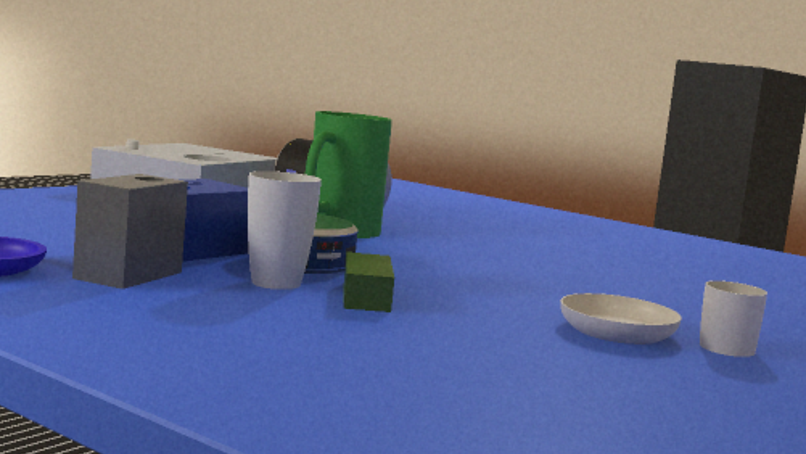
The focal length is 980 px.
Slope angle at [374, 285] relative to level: 90°
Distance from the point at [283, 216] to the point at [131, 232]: 0.102 metres
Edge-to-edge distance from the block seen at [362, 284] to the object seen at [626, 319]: 0.117 metres
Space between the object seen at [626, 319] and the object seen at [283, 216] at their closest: 0.184 metres
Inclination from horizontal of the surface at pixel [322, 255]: 90°
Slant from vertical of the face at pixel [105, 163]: 0°
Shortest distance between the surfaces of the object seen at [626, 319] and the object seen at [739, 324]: 0.013 metres
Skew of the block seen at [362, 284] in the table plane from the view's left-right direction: 87°
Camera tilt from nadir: 81°
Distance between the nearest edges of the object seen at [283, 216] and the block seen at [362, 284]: 0.027 metres
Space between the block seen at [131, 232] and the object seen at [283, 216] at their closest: 0.044 metres
